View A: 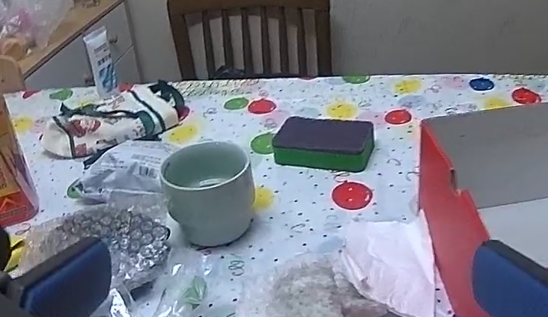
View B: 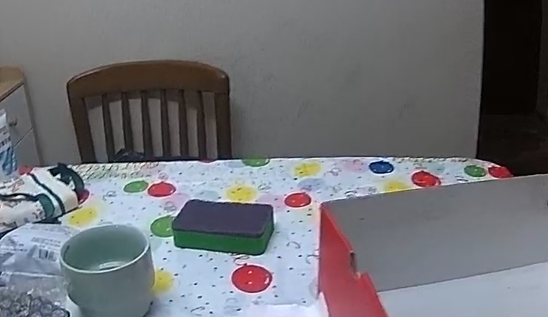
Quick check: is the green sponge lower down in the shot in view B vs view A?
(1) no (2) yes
(2) yes

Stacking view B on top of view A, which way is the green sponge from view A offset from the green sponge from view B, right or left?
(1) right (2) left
(1) right

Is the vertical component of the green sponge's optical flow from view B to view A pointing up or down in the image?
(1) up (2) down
(1) up

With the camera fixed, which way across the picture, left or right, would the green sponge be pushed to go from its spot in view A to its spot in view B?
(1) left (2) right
(1) left

